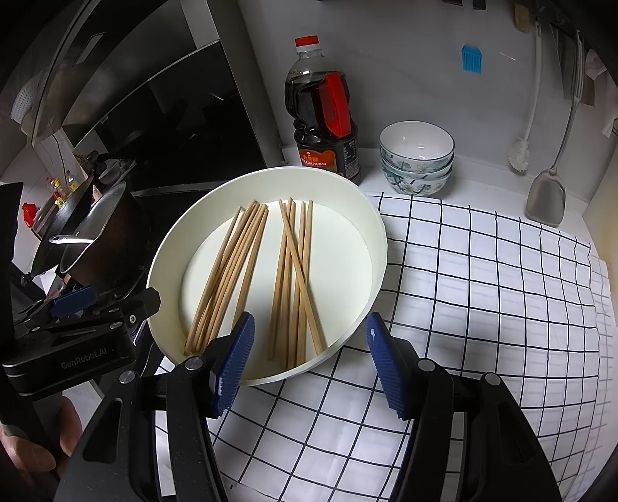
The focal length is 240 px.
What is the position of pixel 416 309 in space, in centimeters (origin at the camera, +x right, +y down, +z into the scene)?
(12.5, 5.3, 25.8)

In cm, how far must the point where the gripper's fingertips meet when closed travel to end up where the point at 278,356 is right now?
12.6

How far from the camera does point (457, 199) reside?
0.34 metres

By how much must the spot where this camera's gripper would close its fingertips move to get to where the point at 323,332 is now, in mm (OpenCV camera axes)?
(12, 35, 112)

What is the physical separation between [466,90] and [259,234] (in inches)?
16.18

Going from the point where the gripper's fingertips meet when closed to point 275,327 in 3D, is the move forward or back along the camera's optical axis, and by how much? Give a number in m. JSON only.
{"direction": "forward", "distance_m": 0.122}

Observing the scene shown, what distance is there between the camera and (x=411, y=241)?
0.31 metres

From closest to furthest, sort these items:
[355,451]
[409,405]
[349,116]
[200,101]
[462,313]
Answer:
[409,405] < [355,451] < [462,313] < [349,116] < [200,101]

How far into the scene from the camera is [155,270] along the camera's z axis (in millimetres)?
270

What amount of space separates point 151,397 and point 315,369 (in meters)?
0.20

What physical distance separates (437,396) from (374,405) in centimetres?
18.2

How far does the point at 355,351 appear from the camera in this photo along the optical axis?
0.25 meters

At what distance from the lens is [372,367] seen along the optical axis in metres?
0.23

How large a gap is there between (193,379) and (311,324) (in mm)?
179

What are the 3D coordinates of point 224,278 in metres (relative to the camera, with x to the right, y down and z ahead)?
(-0.112, 0.019, 0.297)

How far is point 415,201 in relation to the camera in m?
0.33

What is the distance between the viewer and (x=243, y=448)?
195 mm

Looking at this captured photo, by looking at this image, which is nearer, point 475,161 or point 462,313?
point 462,313

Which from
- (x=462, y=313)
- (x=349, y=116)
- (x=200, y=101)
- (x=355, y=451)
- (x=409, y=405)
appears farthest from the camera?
(x=200, y=101)

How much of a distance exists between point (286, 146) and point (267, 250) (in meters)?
0.27

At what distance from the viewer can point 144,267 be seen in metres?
0.31

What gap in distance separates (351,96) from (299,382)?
43.6cm

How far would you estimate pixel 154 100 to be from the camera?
1.062 feet

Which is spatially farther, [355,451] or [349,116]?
[349,116]

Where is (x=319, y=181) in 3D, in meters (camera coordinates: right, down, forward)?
(0.013, -0.114, 0.317)

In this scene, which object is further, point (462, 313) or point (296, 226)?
point (296, 226)

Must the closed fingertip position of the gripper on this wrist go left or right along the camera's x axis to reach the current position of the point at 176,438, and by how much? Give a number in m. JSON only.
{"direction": "left", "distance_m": 0.037}
